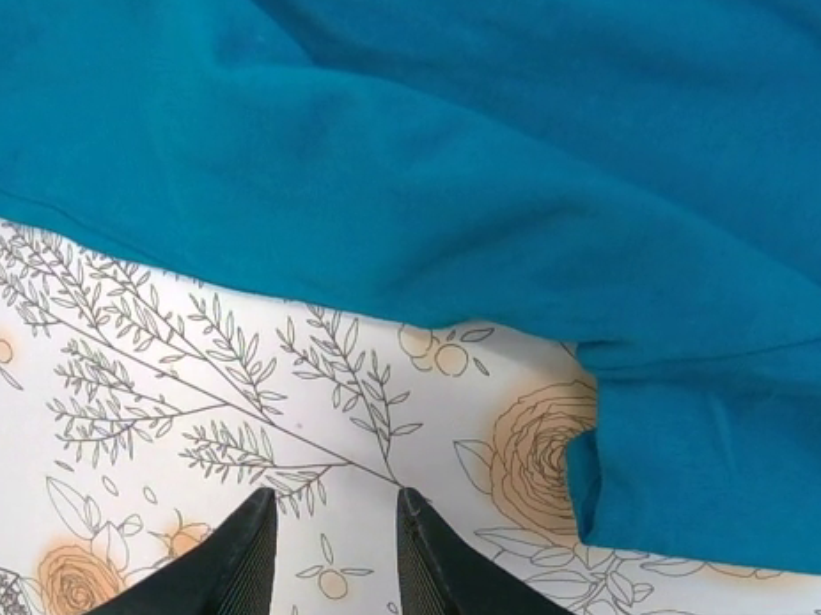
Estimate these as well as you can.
The teal cloth near (649, 174) — how far ahead of the fingertips along the approach axis, in centimeters?
Answer:
3.8 cm
Is the gripper's aim off the teal cloth near (649, 174) by no more than 4 cm?
Answer:
no
